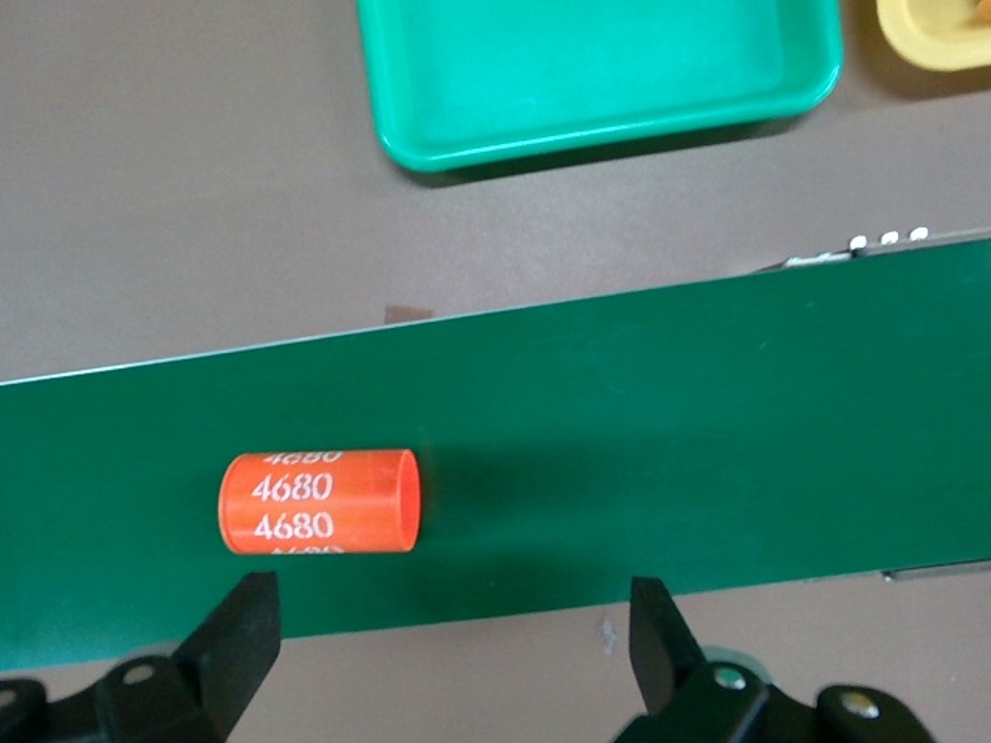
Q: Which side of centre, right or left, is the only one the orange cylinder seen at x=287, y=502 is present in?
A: left
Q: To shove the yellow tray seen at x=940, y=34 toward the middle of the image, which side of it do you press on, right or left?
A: right
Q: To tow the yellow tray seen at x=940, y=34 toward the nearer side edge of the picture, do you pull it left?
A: no
